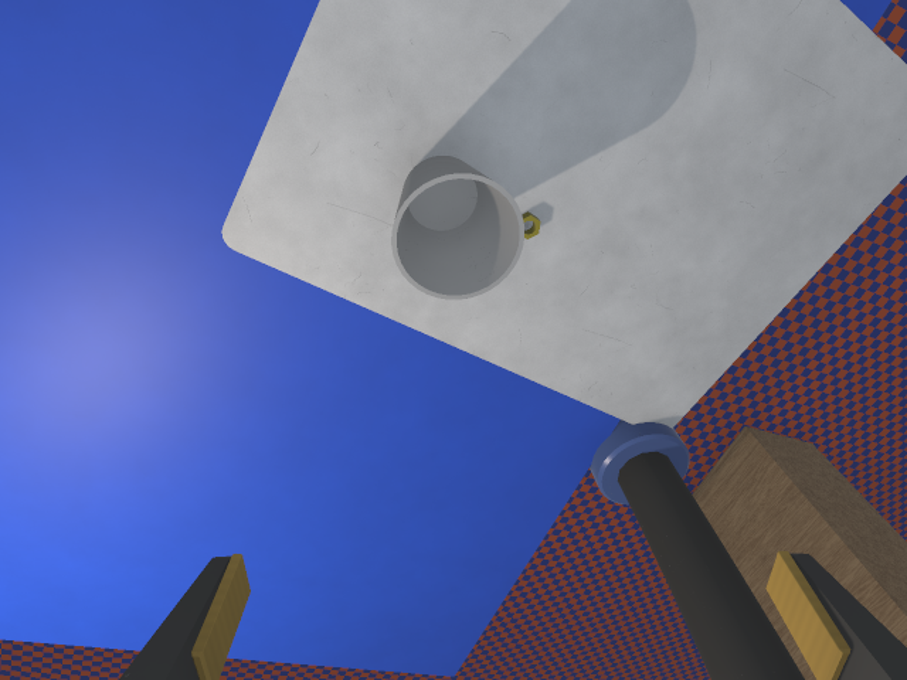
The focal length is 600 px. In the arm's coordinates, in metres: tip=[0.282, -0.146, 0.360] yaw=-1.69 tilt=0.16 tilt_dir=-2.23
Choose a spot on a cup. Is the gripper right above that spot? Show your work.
Cup: pixel (455, 230)
Spot straight below the gripper: (400, 145)
Gap right in the picture ≈ 0.035 m
Gap up in the picture ≈ -0.058 m
Picture right, in the arm's axes = (cos(yaw), sin(yaw)) = (cos(-1.69), sin(-1.69)) = (-0.119, -0.993)
Picture up, in the arm's axes = (-sin(yaw), cos(yaw)) = (0.993, -0.119)
Move = gap right × picture right + gap up × picture up = 0.035 × (-0.119, -0.993) + (-0.058) × (0.993, -0.119) = (-0.062, -0.028) m
New position = tip + move = (0.282, -0.146) + (-0.062, -0.028) = (0.220, -0.174) m
Distance to move = √((-0.062)² + (-0.028)²) = 0.068 m
Lined up (within 0.02 m)? 0.068 ≥ 0.02, so no
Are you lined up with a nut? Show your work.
Nut: pixel (534, 227)
Spot straight below the gripper: (400, 145)
Gap right in the picture ≈ 0.093 m
Gap up in the picture ≈ -0.060 m
Picture right, in the arm's axes = (cos(yaw), sin(yaw)) = (cos(-1.69), sin(-1.69)) = (-0.119, -0.993)
Picture up, in the arm's axes = (-sin(yaw), cos(yaw)) = (0.993, -0.119)
Move = gap right × picture right + gap up × picture up = 0.093 × (-0.119, -0.993) + (-0.060) × (0.993, -0.119) = (-0.071, -0.085) m
New position = tip + move = (0.282, -0.146) + (-0.071, -0.085) = (0.211, -0.231) m
Distance to move = √((-0.071)² + (-0.085)²) = 0.111 m
Lined up (within 0.02 m)? 0.111 ≥ 0.02, so no
